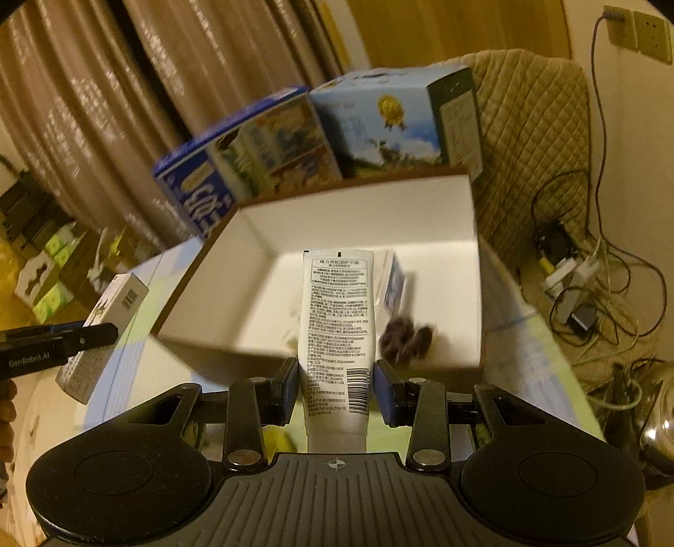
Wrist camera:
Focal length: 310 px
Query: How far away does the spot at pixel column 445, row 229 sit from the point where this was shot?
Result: I'd estimate 15.6 inches.
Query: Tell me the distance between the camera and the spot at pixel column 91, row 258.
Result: Estimated at 43.7 inches.
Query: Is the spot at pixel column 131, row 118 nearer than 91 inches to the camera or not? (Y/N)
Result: Y
